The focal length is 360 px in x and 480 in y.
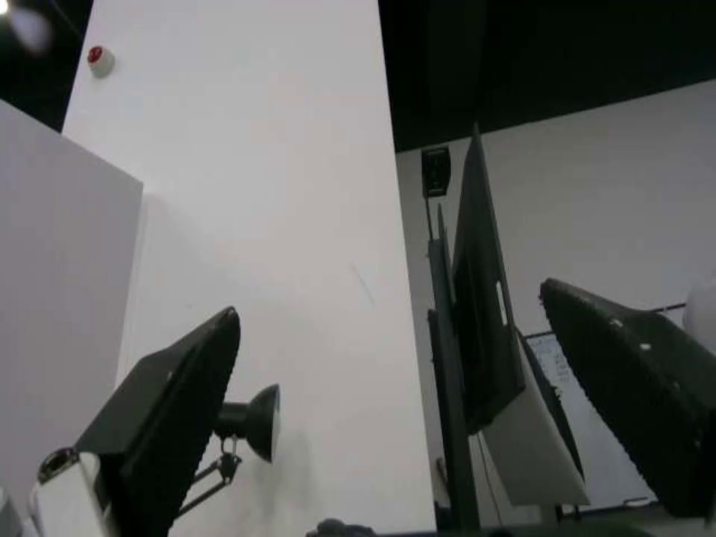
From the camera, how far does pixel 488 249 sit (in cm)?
90.5

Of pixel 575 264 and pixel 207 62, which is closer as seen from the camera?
pixel 207 62

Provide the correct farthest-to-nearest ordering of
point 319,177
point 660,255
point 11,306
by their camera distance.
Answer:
point 660,255 → point 319,177 → point 11,306

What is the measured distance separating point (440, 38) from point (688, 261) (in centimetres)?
229.1

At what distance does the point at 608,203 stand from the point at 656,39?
1163 millimetres

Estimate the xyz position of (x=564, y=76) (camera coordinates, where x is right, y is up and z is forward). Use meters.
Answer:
(1.789, 1.281, 3.155)

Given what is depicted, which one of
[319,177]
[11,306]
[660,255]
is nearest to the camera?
[11,306]

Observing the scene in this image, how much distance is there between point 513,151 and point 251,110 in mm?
2724

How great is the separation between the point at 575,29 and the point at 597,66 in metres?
0.322

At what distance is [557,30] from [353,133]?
9.369ft

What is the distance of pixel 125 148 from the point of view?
4.026ft

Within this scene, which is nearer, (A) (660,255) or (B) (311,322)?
(B) (311,322)

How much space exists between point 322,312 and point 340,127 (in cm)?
43.4

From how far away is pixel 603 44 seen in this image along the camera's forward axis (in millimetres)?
3090

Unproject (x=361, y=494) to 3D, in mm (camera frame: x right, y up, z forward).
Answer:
(4, -396, 856)

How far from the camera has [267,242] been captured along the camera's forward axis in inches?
41.75

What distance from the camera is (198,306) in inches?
41.18

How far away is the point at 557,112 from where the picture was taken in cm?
320.7

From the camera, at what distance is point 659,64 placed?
10.193ft

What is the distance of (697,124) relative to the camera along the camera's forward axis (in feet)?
9.921

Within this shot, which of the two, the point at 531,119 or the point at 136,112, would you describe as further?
the point at 531,119

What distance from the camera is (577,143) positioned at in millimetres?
3168

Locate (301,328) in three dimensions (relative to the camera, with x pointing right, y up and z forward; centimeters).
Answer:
(-15.6, -11.6, 98.5)
